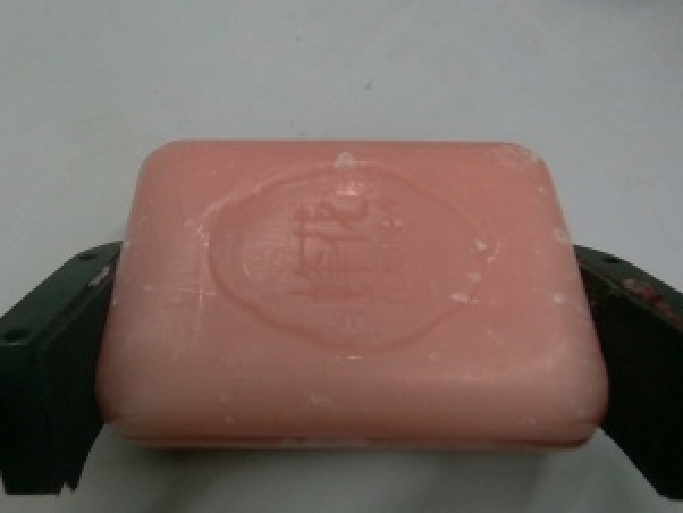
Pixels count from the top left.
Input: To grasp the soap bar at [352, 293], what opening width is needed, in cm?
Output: 4.6
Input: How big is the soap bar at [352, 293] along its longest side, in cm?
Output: 6.7
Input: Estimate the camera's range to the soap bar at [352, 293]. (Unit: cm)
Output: 6.7
